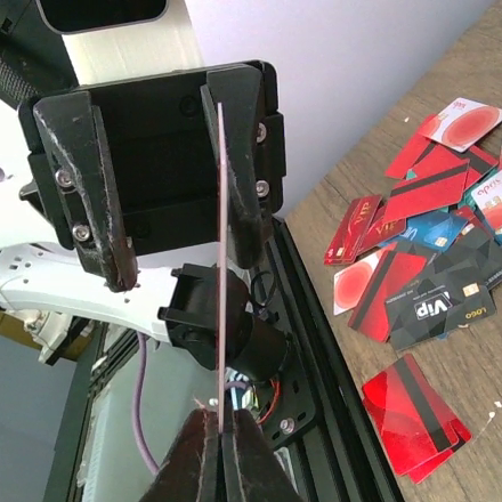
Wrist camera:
(1) What distance is there between the red VIP card @ 345,245 and the black card @ 438,302? Roughly is fine. Answer in a sentence.
Solution: In the real scene, the red VIP card @ 345,245 and the black card @ 438,302 are separated by 16 cm, point to point.
(2) Planning a pinch grasp on the black card @ 438,302: how wide is it? Roughly is fine. Answer in a sentence.
Solution: The real width of the black card @ 438,302 is roughly 8 cm.
(3) Camera-to-red VIP card @ 345,245 range? Roughly is fine. Answer in a sentence.
Solution: Measured from the camera, the red VIP card @ 345,245 is 51 cm away.
(4) How far is the black card @ 438,302 from me, looking through this camera? Roughly is fine. Answer in a sentence.
Solution: By my estimate, the black card @ 438,302 is 37 cm from the camera.
